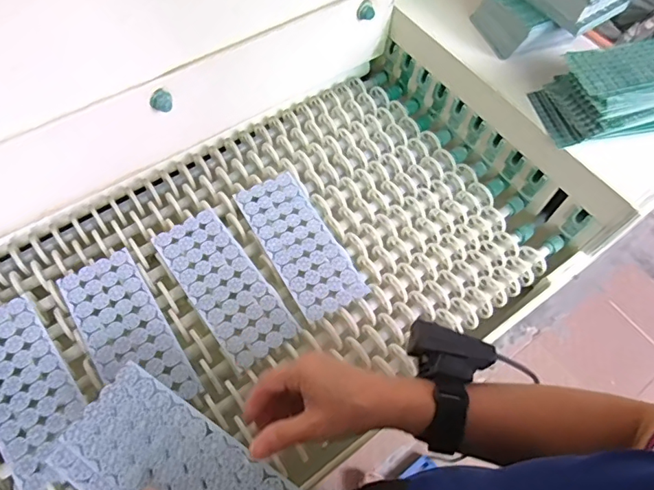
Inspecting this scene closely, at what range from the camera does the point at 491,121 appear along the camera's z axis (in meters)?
0.644

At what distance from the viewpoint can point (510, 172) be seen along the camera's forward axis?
0.660m

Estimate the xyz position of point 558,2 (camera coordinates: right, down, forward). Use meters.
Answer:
(0.268, -0.282, 0.572)

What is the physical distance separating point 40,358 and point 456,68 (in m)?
0.596

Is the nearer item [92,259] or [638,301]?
[92,259]

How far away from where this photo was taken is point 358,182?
665 mm

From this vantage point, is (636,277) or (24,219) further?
(636,277)

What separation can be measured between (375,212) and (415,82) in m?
0.225

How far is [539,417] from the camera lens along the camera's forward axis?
0.401m

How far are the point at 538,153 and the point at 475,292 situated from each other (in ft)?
0.621

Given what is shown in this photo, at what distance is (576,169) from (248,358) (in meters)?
0.431

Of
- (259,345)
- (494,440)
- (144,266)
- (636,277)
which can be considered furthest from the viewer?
(636,277)

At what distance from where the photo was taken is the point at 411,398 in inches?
15.33

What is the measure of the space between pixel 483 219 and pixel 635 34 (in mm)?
2002

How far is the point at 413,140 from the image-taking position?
694mm

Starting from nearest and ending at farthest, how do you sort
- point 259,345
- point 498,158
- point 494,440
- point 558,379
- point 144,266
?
point 494,440 < point 259,345 < point 144,266 < point 498,158 < point 558,379

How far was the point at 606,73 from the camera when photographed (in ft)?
1.743

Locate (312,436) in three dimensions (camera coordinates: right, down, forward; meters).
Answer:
(-0.011, 0.148, 0.382)

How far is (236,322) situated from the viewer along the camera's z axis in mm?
538

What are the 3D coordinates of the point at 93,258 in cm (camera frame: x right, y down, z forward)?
(-27.4, 1.6, 57.9)

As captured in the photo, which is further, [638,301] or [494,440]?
[638,301]

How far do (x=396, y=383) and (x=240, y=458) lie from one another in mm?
139

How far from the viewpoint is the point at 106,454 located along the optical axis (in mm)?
395
